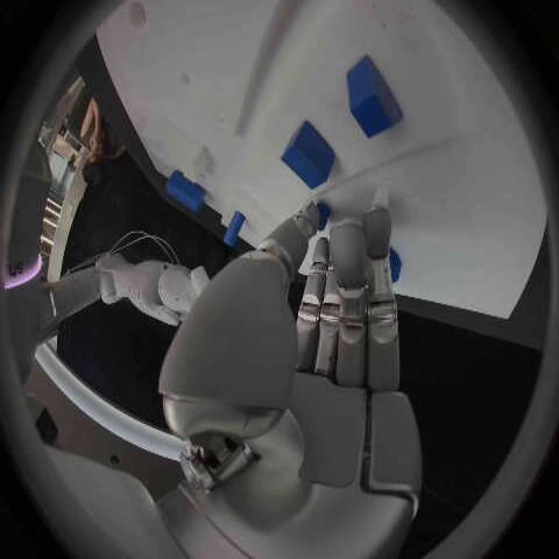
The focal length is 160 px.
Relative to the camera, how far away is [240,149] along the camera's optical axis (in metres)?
0.11

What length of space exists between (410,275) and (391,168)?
109 mm

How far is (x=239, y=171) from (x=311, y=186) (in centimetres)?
9.5

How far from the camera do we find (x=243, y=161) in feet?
0.39

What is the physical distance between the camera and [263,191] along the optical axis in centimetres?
14.8

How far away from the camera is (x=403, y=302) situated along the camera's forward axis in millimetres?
201

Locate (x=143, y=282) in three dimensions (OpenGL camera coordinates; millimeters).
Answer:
(-306, -6, -272)

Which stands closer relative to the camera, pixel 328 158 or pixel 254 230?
pixel 328 158

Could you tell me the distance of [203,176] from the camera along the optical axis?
179 mm

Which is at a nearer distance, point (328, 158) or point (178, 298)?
point (328, 158)

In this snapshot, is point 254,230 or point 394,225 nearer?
point 394,225

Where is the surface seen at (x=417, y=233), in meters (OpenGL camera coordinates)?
(0.096, 0.026, -0.083)

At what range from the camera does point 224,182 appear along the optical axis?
0.17 metres

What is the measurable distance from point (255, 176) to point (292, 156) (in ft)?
0.27

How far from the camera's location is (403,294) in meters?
0.17

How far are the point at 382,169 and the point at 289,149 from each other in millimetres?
51

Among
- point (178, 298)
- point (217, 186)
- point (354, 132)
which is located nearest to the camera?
point (354, 132)

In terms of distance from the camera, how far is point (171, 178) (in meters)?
0.19

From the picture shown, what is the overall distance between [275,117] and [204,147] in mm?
93

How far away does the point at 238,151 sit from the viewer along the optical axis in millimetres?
111

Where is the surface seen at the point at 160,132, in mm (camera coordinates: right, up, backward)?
(-129, 126, -109)

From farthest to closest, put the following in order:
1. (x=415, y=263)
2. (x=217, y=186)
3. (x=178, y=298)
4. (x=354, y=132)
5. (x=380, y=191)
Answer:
(x=178, y=298) > (x=217, y=186) > (x=415, y=263) > (x=380, y=191) > (x=354, y=132)

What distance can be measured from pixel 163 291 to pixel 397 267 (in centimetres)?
36.8
